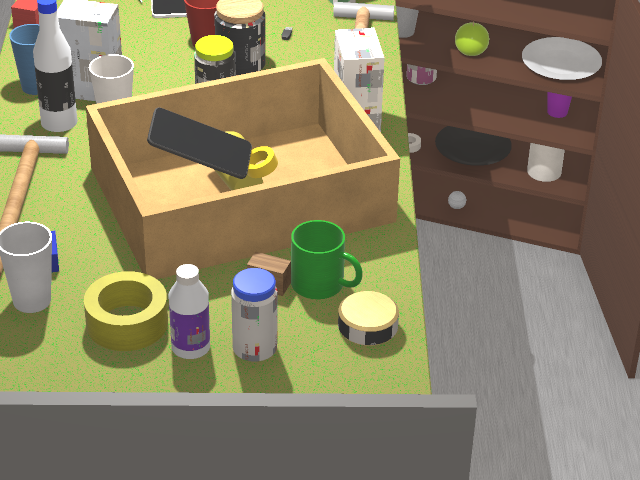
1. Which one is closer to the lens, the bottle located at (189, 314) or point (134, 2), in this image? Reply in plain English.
The bottle located at (189, 314), I think.
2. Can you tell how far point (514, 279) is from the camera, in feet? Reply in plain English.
The camera is 12.4 ft from point (514, 279).
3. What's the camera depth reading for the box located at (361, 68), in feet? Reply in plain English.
Around 8.2 ft.
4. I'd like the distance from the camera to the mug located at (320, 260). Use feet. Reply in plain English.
I'd say 7.3 ft.
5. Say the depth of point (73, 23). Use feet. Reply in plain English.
Somewhere near 8.5 ft.
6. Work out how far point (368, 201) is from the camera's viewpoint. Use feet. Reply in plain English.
Its depth is about 7.8 ft.
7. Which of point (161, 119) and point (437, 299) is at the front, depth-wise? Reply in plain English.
It's point (161, 119).
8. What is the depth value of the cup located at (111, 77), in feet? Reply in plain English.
8.4 ft, roughly.
